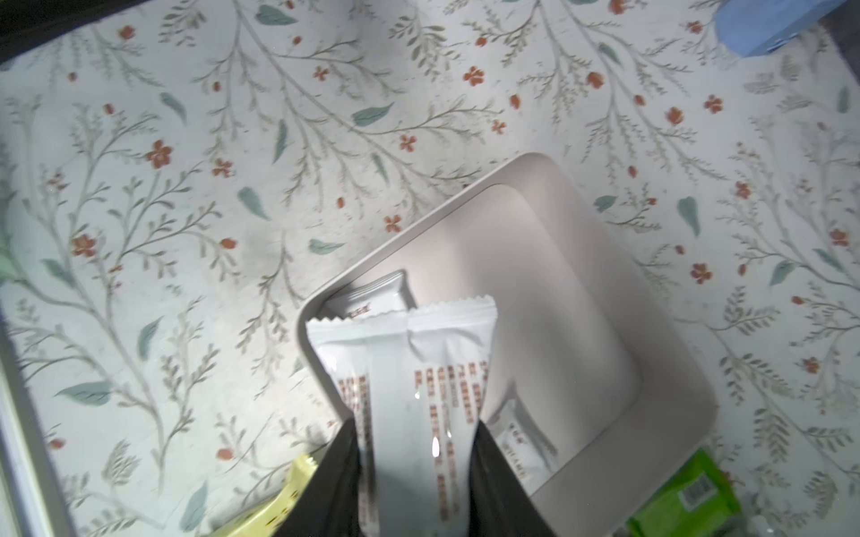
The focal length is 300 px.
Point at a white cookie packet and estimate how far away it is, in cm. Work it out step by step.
Pixel: (526, 448)
Edge pixels: (501, 405), (546, 481)
Size in the image = √((546 − 501)² + (481 − 405)²) = 88 px
True size ≈ 6.0 cm
Distance from the camera = focal length × true size / size in the image = 300 × 6.0 / 88 = 20.5 cm
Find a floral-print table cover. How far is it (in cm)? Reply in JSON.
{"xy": [228, 140], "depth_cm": 23.0}
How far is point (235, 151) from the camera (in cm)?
22.9
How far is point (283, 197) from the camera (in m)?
0.227
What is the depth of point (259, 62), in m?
0.241
